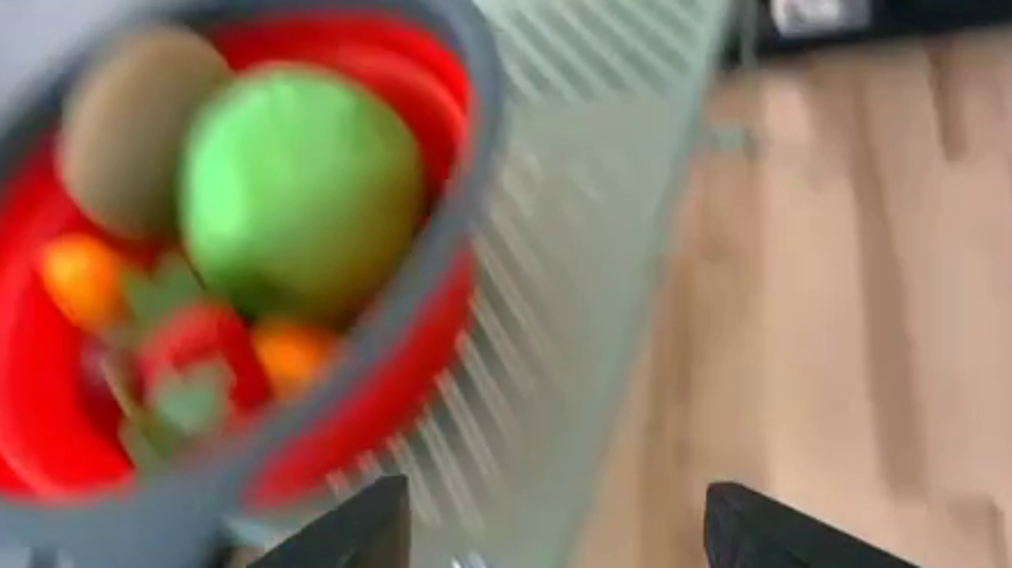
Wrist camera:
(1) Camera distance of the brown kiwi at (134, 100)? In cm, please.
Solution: 24 centimetres
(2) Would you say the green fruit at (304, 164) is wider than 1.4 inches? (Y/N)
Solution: Y
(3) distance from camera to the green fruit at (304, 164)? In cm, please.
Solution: 21 centimetres
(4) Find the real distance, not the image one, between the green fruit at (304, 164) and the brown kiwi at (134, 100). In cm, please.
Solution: 7 centimetres
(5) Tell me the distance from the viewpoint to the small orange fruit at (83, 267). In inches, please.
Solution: 10 inches
